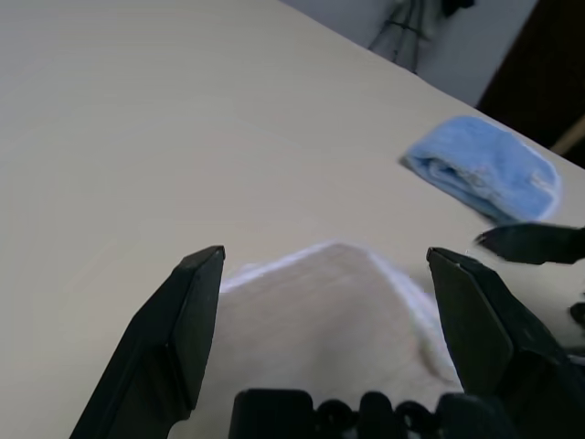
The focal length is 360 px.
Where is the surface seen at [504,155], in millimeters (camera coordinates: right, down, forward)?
(247, -80, 417)

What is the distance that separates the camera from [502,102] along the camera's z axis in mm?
1502

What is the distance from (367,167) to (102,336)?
31.6 centimetres

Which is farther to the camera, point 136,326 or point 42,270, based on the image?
point 42,270

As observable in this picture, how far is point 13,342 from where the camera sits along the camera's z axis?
210 mm

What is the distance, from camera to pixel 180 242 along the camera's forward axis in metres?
0.29

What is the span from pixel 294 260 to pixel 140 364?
0.17 m

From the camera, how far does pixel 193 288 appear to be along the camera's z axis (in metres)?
0.09

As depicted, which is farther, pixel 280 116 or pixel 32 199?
pixel 280 116

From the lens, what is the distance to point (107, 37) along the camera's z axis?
53.8 cm

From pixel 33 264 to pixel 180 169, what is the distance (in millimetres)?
148

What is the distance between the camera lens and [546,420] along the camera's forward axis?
0.07 m

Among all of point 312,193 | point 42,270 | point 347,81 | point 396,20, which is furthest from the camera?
point 396,20

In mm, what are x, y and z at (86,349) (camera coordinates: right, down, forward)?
(-123, 75, 215)

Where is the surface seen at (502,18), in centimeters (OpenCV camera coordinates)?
(106.1, -104.1, 179.6)

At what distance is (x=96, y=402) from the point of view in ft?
0.20

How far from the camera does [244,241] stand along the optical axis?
0.30 metres

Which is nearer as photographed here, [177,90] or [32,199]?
[32,199]

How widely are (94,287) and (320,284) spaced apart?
0.502ft

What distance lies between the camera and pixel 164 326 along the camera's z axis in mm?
76

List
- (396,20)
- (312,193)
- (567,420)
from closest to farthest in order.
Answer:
1. (567,420)
2. (312,193)
3. (396,20)

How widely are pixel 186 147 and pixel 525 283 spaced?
358 mm

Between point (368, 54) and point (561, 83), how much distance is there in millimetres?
1000
